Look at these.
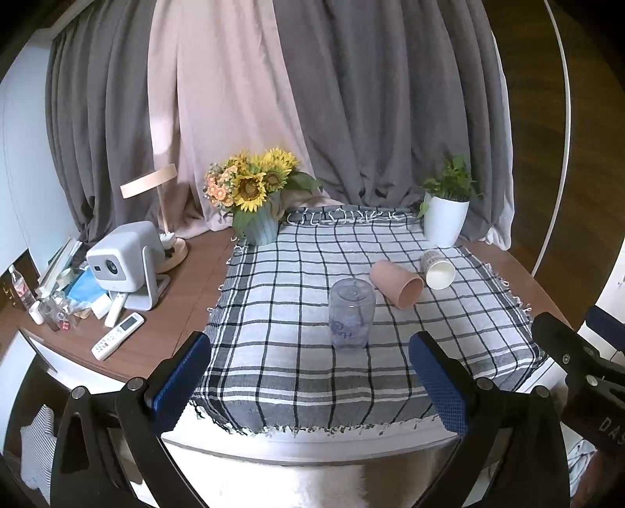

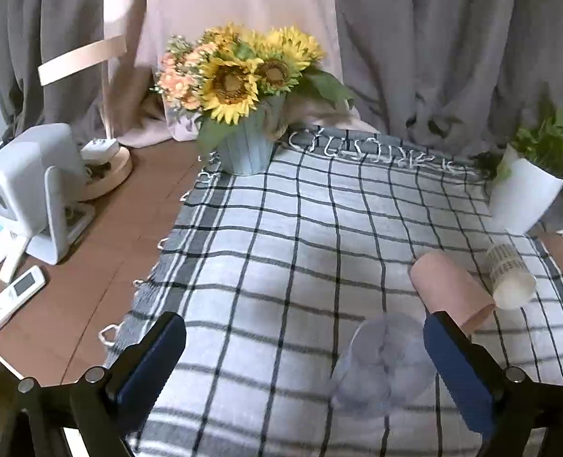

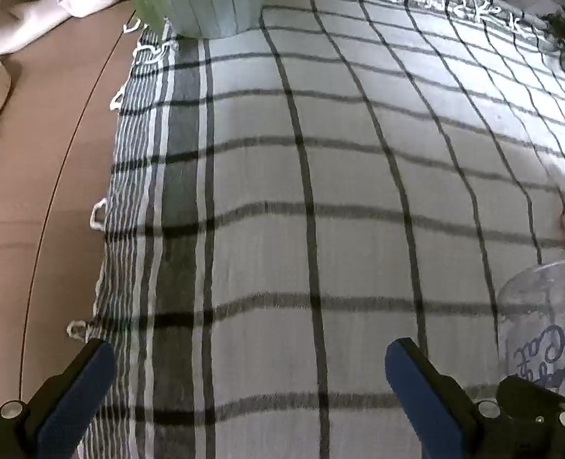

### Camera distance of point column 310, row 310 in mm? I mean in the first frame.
476

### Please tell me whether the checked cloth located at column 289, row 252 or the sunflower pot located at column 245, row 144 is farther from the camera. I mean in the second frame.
sunflower pot

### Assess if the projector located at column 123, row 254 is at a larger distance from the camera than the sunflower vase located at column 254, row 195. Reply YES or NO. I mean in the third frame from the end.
NO

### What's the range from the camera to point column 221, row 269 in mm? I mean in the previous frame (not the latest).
369

